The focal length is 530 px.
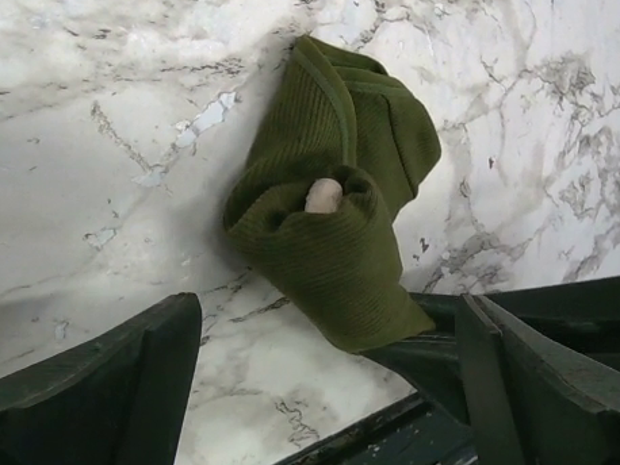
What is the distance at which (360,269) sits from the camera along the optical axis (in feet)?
0.58

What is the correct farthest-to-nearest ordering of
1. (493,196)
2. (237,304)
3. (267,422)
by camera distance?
(493,196)
(267,422)
(237,304)

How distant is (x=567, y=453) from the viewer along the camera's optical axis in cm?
7.2

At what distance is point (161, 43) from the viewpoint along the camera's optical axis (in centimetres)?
17.0

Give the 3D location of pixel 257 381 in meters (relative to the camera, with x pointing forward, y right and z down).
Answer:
(0.226, -0.022, 0.064)

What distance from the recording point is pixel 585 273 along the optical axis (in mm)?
493

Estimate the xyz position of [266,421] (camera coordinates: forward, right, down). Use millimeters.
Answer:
(234, -19, 83)

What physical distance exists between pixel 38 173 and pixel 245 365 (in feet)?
0.36

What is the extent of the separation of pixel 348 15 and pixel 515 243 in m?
0.22

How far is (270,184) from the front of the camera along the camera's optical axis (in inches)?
7.43

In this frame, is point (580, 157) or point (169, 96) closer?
point (169, 96)

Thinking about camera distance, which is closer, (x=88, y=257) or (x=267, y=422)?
(x=88, y=257)

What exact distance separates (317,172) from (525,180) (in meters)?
0.23

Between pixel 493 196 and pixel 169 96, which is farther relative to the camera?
pixel 493 196

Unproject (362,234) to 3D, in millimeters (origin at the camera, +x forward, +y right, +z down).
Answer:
(172, 17, 1)

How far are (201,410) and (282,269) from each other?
0.235 feet

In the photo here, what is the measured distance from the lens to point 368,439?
29.7 centimetres

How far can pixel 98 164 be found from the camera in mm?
164

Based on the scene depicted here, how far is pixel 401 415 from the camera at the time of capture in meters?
0.32

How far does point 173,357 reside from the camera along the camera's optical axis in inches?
5.04

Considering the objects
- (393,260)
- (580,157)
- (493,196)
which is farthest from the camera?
(580,157)

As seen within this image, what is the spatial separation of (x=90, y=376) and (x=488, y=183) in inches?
11.28

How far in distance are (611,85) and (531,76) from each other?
160 millimetres
